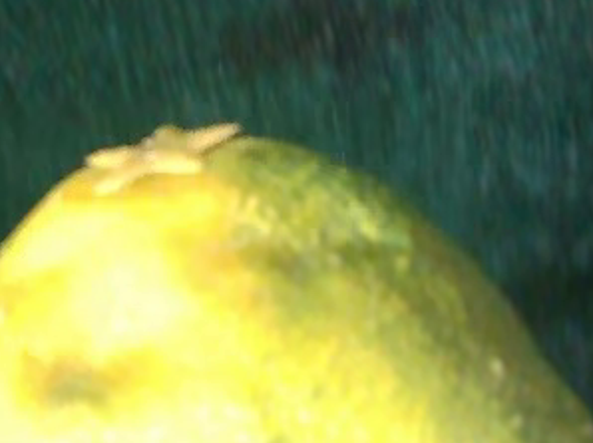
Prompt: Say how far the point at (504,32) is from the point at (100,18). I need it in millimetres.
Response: It's about 93 mm.

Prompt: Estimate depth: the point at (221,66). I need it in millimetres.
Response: Depth: 288 mm.

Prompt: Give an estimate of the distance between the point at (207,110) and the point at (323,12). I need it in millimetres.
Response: Looks like 35 mm.

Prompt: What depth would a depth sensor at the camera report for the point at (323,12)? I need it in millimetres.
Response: Looks like 286 mm.

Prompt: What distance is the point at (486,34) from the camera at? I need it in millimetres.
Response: That's 286 mm.

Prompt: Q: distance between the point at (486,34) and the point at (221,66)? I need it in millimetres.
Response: Best guess: 61 mm.

